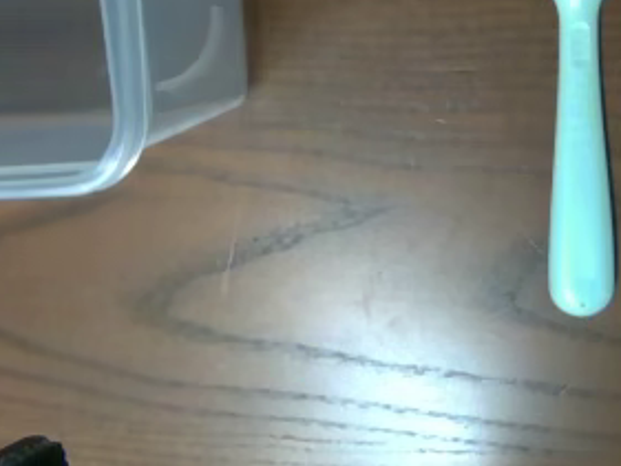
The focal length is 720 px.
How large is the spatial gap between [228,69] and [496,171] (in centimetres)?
9.9

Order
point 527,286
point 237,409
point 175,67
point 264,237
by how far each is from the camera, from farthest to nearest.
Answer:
point 237,409 > point 264,237 > point 527,286 > point 175,67

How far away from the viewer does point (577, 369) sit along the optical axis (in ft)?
0.828

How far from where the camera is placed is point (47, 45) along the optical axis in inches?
11.03

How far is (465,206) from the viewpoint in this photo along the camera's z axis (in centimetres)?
24.9

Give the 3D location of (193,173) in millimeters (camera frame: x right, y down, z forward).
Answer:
(-43, -22, 278)

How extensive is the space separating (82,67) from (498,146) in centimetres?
15.6

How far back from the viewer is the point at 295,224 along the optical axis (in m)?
0.271

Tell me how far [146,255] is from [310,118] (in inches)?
3.47

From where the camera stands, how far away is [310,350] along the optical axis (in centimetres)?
28.3

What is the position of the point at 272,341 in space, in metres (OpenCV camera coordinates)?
(-0.014, 0.043, 0.287)

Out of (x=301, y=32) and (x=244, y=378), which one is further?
(x=244, y=378)

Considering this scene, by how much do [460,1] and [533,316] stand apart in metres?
0.113

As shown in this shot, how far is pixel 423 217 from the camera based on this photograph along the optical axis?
0.837 feet

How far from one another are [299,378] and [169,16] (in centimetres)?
14.4

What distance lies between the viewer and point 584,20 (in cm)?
21.8

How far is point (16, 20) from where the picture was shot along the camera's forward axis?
0.282 metres

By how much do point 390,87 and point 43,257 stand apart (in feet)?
0.526

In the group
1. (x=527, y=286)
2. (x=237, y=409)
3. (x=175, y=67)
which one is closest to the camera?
(x=175, y=67)

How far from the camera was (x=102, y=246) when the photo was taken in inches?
11.74

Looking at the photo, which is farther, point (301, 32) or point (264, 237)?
point (264, 237)

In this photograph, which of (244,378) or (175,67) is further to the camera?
(244,378)

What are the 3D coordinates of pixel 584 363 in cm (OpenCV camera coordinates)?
(10.0, 4.8, 25.1)
